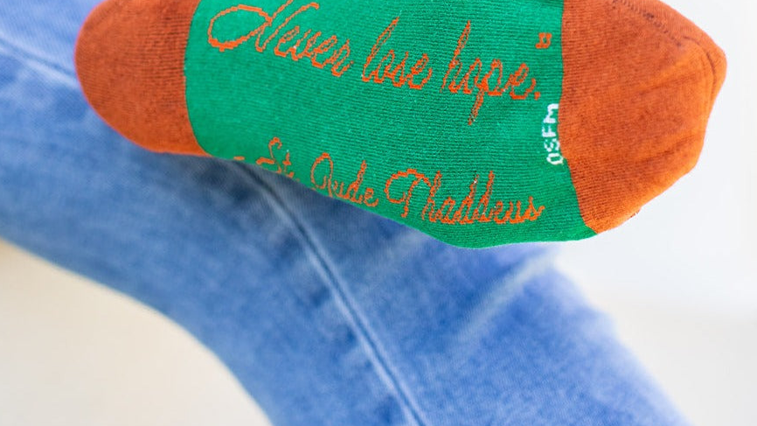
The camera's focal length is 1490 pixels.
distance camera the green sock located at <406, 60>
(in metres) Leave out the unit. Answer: 0.550
